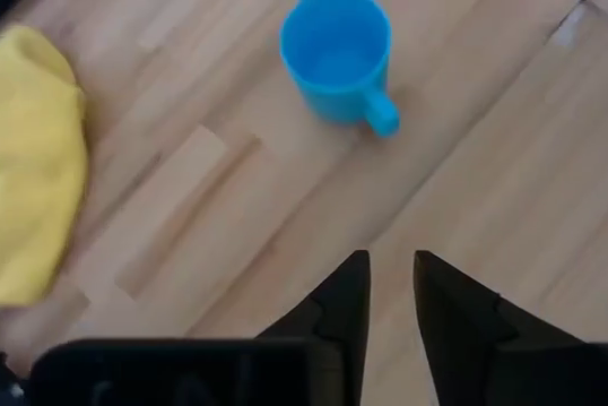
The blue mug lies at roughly 328mm from the camera.
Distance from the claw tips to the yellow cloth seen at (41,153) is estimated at 407mm.
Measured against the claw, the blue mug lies left.
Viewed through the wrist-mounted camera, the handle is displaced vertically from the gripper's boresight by 27mm up.
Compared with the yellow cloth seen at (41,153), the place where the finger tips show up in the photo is lower.
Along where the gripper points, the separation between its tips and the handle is 197mm.
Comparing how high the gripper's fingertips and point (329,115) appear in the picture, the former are lower.
